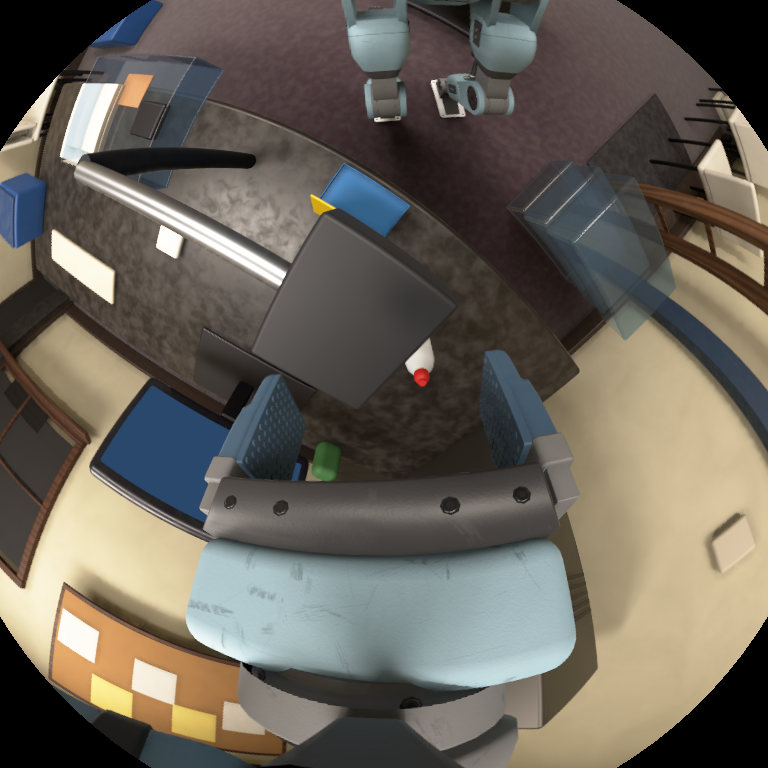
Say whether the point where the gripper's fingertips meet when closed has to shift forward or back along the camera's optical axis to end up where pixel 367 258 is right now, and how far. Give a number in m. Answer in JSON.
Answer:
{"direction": "forward", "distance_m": 0.037}

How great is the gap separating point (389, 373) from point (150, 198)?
27.6 centimetres

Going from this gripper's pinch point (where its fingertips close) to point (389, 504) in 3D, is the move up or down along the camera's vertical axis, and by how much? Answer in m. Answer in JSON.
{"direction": "down", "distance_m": 0.025}

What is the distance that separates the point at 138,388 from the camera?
161.5 cm

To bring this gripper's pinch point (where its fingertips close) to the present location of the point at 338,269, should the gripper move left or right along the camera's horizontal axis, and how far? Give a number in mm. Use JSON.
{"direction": "left", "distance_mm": 32}

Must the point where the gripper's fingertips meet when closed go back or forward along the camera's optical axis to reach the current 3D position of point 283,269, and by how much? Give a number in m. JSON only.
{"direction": "forward", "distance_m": 0.057}

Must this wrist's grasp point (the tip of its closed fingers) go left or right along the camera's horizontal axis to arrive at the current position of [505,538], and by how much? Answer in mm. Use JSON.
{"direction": "right", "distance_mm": 26}

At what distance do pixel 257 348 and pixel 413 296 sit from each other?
0.139 metres

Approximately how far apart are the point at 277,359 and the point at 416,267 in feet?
0.456

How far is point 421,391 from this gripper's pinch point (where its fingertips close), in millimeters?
757

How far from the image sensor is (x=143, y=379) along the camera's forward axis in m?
1.688

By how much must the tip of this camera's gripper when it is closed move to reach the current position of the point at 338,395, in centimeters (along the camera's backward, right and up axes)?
(-11.8, -4.3, -0.6)

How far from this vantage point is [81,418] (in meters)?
1.105

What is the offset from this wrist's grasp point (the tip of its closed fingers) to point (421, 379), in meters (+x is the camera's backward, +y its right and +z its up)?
(-0.408, 0.075, 0.013)

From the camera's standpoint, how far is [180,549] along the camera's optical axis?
1197mm

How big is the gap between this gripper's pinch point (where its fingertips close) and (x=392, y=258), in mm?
96

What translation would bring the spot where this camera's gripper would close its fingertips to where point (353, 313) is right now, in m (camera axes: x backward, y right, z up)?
(-0.064, -0.023, 0.057)

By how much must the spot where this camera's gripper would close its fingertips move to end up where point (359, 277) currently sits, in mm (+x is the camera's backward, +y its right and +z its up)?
(-46, -17, 78)

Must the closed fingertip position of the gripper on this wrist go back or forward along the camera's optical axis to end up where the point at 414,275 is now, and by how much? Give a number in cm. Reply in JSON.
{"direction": "forward", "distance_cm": 4.4}

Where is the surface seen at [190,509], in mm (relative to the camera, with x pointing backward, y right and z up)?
(-491, -471, -306)
